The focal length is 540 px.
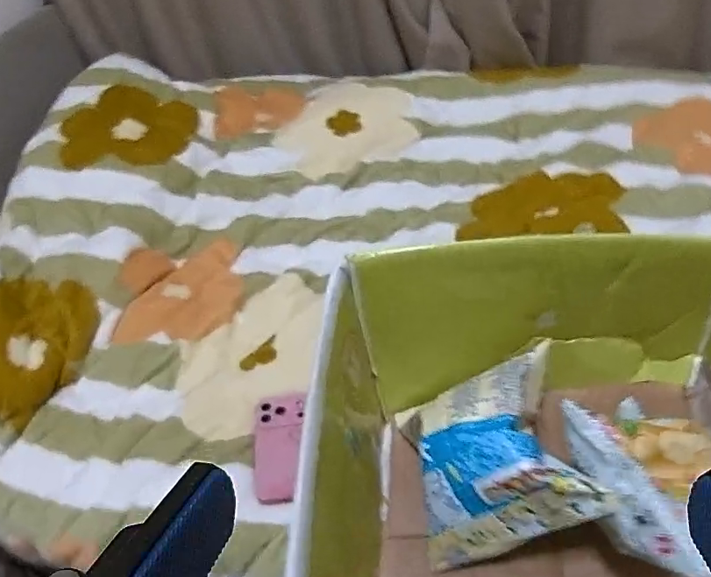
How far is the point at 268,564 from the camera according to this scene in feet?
1.57

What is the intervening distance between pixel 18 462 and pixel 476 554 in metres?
0.64

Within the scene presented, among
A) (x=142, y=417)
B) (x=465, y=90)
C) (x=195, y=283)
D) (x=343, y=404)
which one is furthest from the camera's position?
(x=465, y=90)

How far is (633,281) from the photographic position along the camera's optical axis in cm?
29.6

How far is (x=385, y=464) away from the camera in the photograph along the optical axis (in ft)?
1.10

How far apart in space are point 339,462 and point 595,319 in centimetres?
18.1

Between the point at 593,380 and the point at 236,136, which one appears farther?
the point at 236,136

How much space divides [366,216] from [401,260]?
0.54m

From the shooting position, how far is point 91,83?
1036mm

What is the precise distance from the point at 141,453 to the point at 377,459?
394mm

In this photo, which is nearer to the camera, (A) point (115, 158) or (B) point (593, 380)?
(B) point (593, 380)

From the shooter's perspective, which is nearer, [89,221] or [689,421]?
[689,421]

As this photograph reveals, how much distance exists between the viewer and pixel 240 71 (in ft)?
3.91

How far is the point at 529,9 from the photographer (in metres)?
1.05

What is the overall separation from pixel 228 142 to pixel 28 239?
0.43m

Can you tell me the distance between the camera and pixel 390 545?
29.9cm

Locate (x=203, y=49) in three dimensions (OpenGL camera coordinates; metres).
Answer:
(-0.378, 0.562, -1.165)

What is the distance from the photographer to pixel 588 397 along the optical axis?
1.084 feet

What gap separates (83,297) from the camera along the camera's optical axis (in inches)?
29.61

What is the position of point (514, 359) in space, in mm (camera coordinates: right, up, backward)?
(97, -43, -321)

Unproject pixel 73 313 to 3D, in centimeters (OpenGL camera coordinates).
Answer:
(-42.8, -2.8, -73.5)

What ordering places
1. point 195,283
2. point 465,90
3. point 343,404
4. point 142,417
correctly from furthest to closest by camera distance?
point 465,90 → point 195,283 → point 142,417 → point 343,404

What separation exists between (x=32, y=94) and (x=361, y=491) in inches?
45.46
